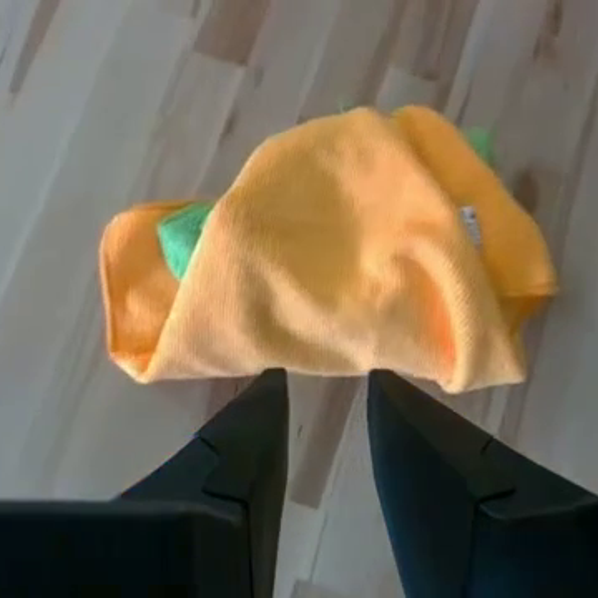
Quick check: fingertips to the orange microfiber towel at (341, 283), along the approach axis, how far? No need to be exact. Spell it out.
one hundred sixty-seven millimetres
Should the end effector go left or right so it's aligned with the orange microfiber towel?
right
